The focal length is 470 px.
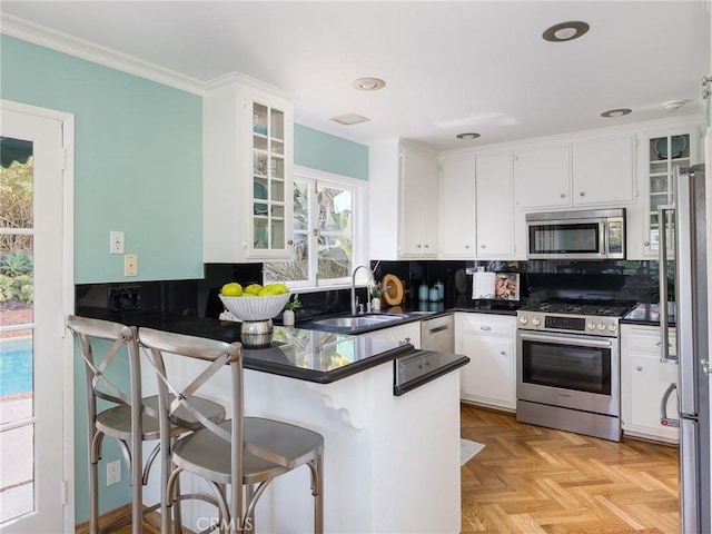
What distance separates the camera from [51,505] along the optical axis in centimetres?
215

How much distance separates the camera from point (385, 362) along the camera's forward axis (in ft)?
5.01

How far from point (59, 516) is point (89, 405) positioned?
2.61 ft

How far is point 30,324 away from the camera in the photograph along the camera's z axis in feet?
6.81

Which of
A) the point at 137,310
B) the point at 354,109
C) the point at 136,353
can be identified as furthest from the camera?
the point at 354,109

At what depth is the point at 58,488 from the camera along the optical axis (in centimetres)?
217

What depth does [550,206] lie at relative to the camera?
3.93m

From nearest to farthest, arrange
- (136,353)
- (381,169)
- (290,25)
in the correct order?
(136,353), (290,25), (381,169)

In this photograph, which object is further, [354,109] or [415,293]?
[415,293]

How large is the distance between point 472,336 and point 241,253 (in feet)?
7.48

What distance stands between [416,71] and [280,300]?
4.84ft

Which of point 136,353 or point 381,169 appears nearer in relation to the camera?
point 136,353

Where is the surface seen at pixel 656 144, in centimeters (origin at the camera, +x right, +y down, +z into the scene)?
(225, -92, 351)

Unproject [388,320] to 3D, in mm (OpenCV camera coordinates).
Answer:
(240, 395, 3441)

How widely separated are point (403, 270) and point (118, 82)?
2.92 meters

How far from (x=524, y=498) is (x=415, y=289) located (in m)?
2.37

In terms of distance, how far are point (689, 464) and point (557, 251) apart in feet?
6.81

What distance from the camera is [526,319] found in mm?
3713

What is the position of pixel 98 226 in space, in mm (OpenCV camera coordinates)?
(-1260, -199, 2301)

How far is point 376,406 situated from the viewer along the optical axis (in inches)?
62.7

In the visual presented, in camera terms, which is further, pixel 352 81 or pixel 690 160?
pixel 690 160

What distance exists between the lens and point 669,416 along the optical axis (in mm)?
3090

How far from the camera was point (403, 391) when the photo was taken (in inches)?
66.1
